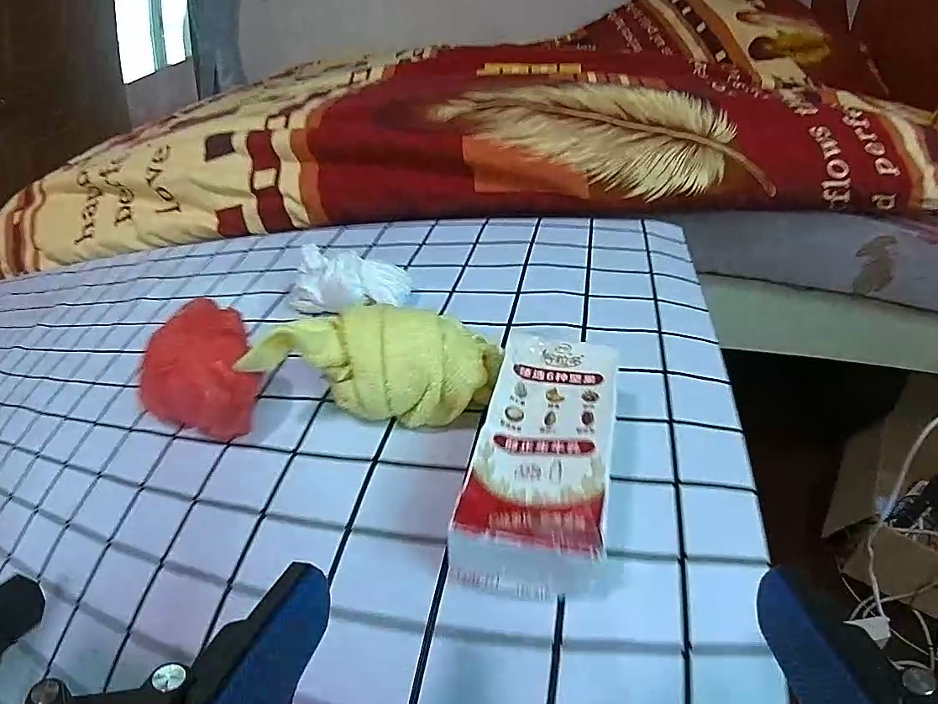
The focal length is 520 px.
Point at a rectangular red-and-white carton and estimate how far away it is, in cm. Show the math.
Pixel: (528, 517)
Edges: (469, 464), (609, 467)
Size in pixels = sqrt((609 - 469)^2 + (467 - 464)^2) = 140 px
True size ≈ 4.9 cm
Distance = focal length * true size / size in pixels = 520 * 4.9 / 140 = 18.2 cm
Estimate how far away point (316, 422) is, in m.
0.25
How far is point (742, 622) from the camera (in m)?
0.17
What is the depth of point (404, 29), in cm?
144.7
